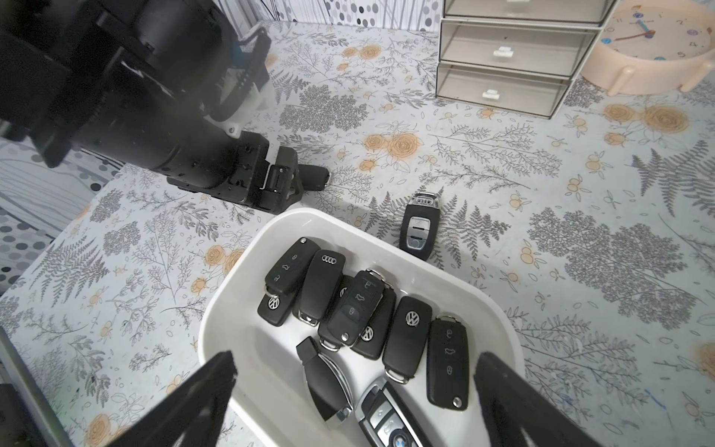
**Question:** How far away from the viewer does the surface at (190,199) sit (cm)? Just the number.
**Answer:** 39.4

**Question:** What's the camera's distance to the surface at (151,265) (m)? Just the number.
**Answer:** 0.354

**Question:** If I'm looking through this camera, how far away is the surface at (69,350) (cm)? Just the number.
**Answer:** 32.4

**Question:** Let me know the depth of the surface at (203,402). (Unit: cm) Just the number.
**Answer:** 7.8

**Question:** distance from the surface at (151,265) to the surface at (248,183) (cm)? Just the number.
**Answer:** 23.4

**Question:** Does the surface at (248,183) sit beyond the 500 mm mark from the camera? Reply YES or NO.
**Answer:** NO.

